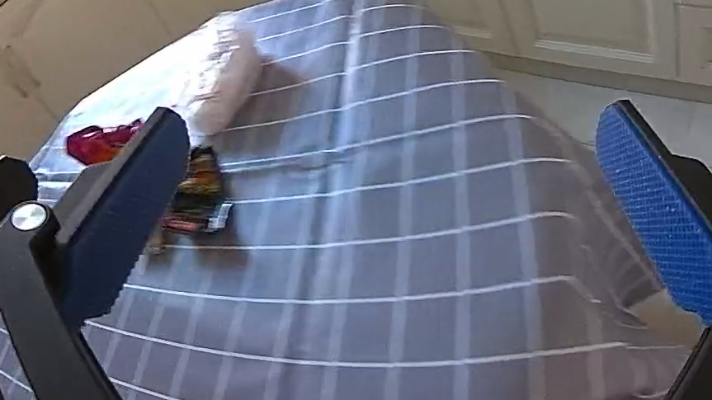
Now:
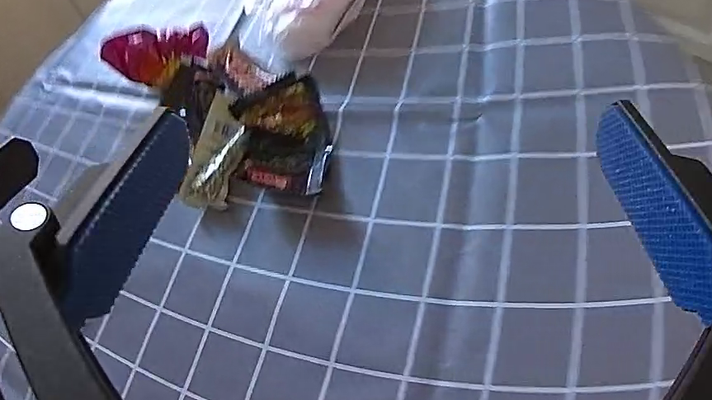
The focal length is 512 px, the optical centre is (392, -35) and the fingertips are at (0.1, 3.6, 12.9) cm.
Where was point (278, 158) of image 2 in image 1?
[189, 210]
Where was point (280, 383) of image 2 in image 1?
[198, 370]
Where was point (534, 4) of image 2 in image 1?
[381, 68]
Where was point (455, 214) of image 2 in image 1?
[315, 237]
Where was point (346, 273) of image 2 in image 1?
[241, 288]
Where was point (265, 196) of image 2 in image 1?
[187, 240]
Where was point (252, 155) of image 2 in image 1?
[174, 210]
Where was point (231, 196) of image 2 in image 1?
[164, 243]
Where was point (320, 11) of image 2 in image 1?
[219, 97]
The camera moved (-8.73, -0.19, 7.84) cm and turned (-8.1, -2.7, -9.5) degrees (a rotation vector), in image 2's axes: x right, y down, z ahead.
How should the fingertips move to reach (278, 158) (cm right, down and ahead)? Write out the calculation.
Match in image 1: (189, 210)
Lens distortion: too large to triangulate
Depth ≈ 26.0 cm
Right of the camera ≈ -6.2 cm
Down from the camera ≈ 10.5 cm
From the fingertips = (right, down, depth) - fingertips = (-6.2, 10.5, 26.0) - (0.1, 3.6, 12.9) = (-6.3, 6.9, 13.1) cm
If I closed now, would that point be between the fingertips? no
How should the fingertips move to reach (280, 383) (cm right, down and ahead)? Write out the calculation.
Match in image 1: (198, 370)
Lens distortion: too large to triangulate
Depth ≈ 16.3 cm
Right of the camera ≈ -4.9 cm
Down from the camera ≈ 18.3 cm
From the fingertips = (right, down, depth) - fingertips = (-4.9, 18.3, 16.3) - (0.1, 3.6, 12.9) = (-5.0, 14.7, 3.4) cm
If I closed now, would that point be between the fingertips? no
